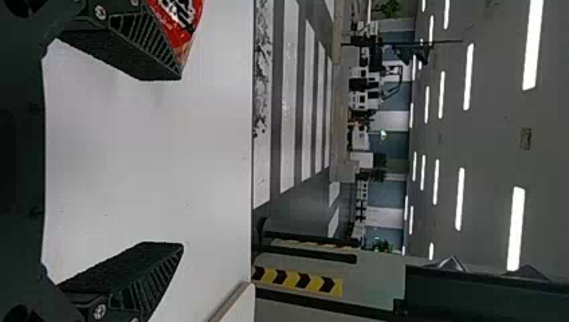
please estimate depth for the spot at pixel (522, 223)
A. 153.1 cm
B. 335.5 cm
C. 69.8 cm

B

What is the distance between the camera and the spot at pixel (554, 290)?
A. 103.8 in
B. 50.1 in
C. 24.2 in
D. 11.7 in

B

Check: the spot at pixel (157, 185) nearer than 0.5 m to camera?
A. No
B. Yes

B

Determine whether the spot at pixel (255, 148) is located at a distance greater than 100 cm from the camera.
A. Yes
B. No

A

